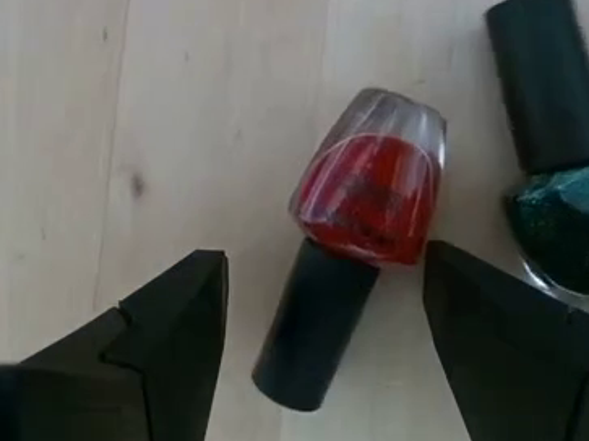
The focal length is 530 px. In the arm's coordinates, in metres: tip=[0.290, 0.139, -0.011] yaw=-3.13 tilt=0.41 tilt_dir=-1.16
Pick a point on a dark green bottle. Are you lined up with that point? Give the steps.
Dark green bottle: at (588, 218)
Spot straight below the gripper: (325, 258)
Error right in the image ≈ 0.045 m
Error up in the image ≈ 0.009 m
Image right, in the arm's axes = (cos(yaw), sin(yaw)) = (cos(-3.13), sin(-3.13)) = (-1.000, -0.012)
Image up, in the arm's axes = (-sin(yaw), cos(yaw)) = (0.012, -1.000)
Move = error right · image right + error up · image up = 0.045 · (-1.000, -0.012) + 0.009 · (0.012, -1.000) = (-0.045, -0.010) m
Goal = tip + move = (0.290, 0.139) + (-0.045, -0.010) = (0.245, 0.129) m
Distance to move = √((-0.045)² + (-0.010)²) = 0.046 m
Lined up (within 0.02 m)? 0.046 ≥ 0.02, so no
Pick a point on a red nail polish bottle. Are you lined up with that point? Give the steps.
Red nail polish bottle: at (364, 196)
Spot straight below the gripper: (325, 258)
Error right in the image ≈ 0.008 m
Error up in the image ≈ 0.014 m
Image right, in the arm's axes = (cos(yaw), sin(yaw)) = (cos(-3.13), sin(-3.13)) = (-1.000, -0.012)
Image up, in the arm's axes = (-sin(yaw), cos(yaw)) = (0.012, -1.000)
Move = error right · image right + error up · image up = 0.008 · (-1.000, -0.012) + 0.014 · (0.012, -1.000) = (-0.008, -0.014) m
Goal = tip + move = (0.290, 0.139) + (-0.008, -0.014) = (0.282, 0.125) m
Distance to move = √((-0.008)² + (-0.014)²) = 0.016 m
Lined up (within 0.02 m)? 0.016 < 0.02, so yes
